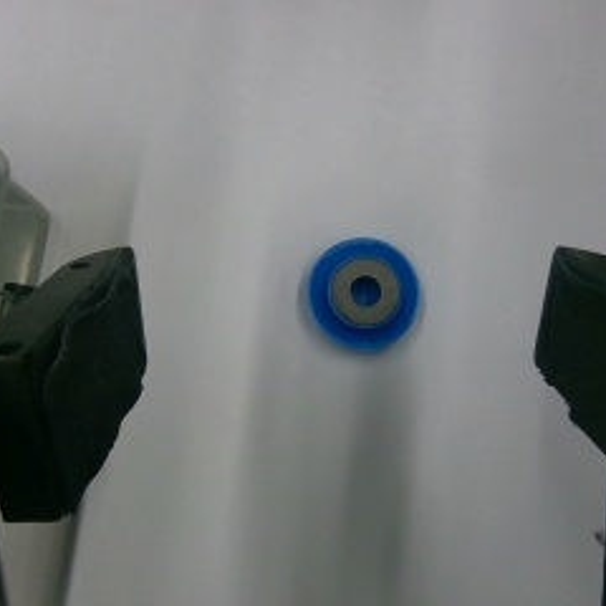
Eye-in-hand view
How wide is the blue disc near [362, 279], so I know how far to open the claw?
1.1 inches
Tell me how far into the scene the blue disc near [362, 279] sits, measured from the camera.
5.7 inches
